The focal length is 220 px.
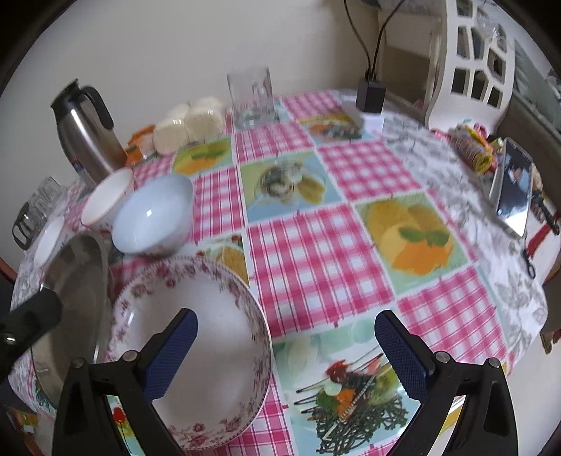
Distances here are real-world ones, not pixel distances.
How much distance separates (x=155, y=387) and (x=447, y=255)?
271 mm

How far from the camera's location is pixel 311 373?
15.3 centimetres

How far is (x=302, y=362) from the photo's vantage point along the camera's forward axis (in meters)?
0.159

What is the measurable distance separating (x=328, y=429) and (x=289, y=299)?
12.3 centimetres

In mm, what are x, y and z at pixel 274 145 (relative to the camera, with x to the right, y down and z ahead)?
(-17, -164, 318)

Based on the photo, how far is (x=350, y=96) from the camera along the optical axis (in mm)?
428

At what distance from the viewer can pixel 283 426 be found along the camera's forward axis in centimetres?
12.9

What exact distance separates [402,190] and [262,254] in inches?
7.73

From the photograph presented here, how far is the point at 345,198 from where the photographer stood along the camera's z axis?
247 millimetres

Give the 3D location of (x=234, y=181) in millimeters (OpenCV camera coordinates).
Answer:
(-69, -91, 283)

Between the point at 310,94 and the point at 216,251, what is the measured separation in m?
0.451

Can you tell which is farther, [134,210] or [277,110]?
[277,110]

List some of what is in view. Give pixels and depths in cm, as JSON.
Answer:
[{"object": "checked tabletop", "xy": [316, 263], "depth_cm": 20.6}]

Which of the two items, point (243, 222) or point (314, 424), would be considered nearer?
point (314, 424)

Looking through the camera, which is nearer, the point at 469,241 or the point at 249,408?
the point at 249,408

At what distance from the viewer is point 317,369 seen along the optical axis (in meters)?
0.154

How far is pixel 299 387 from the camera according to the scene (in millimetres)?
147

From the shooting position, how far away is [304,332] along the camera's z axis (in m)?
0.173
